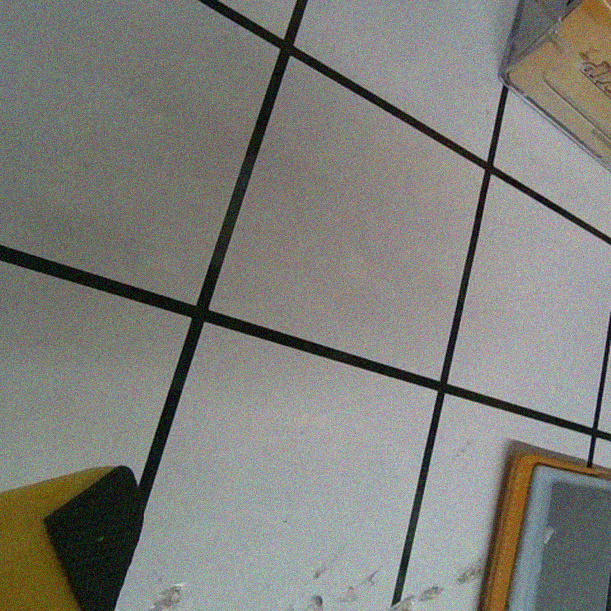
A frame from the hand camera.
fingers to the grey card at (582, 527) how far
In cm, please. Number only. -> 18
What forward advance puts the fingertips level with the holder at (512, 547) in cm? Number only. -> 8
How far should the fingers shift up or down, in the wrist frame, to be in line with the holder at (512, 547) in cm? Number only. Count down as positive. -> +11
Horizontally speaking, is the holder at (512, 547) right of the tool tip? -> yes
